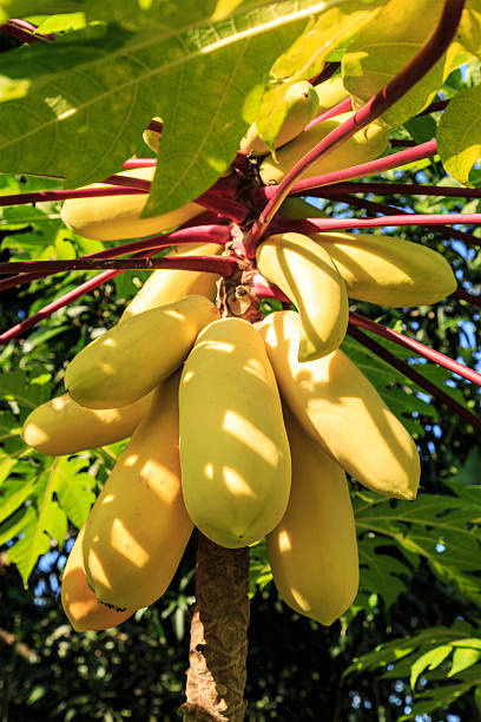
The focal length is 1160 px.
### Any idea how wide the unripe papaya at <139, 512> is, in inches? Number only.
3.6

### Could you tell me the width of the cluster of papaya fruit, in inches? Number only.
13.5

### From end to end, how long is the unripe papaya at <139, 512>, in inches? Number only.
9.1

